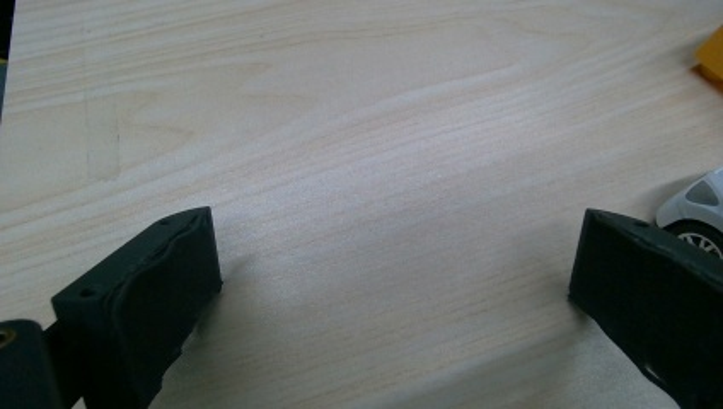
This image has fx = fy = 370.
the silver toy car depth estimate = 3.7 inches
